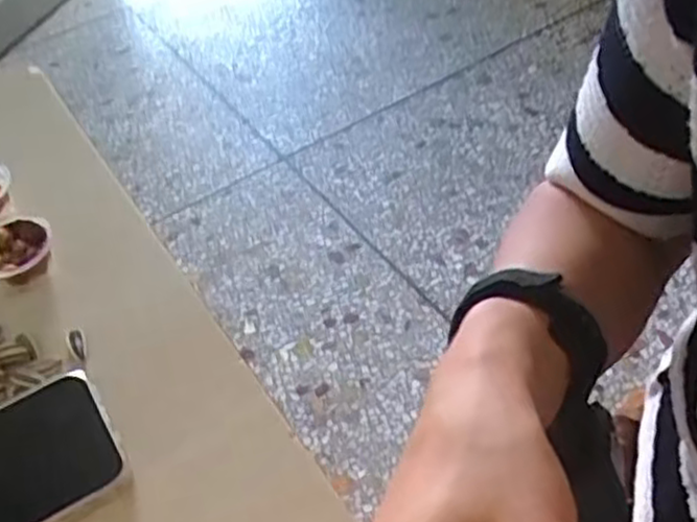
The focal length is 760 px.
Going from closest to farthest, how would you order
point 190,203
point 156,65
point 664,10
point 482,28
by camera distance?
point 664,10 < point 190,203 < point 156,65 < point 482,28

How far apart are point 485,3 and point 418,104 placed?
1.628 feet

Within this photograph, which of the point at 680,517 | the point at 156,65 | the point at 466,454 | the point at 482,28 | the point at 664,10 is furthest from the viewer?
the point at 482,28

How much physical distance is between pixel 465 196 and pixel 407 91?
0.399 metres

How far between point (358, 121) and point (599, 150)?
131.3cm

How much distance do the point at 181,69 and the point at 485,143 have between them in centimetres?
72.9

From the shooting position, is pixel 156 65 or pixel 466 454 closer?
pixel 466 454

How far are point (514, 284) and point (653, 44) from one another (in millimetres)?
107

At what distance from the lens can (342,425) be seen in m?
1.114

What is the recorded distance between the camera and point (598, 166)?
348 mm

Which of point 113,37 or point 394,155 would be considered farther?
point 113,37

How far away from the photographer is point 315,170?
1.499m

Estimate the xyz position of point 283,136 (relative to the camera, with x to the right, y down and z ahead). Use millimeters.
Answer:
(-135, -260, 1580)

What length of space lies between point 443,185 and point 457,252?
179mm

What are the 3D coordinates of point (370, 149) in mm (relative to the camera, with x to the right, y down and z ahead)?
(45, -229, 1561)

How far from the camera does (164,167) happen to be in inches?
58.25

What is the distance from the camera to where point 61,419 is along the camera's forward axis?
14.23 inches

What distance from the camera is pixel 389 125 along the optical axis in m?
1.618

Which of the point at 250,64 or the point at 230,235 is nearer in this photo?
the point at 230,235

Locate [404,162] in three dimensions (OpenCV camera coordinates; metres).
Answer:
(0.113, -0.197, 1.516)

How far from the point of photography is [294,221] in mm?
1401

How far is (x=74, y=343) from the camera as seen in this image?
0.394 meters

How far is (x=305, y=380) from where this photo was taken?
1168 mm
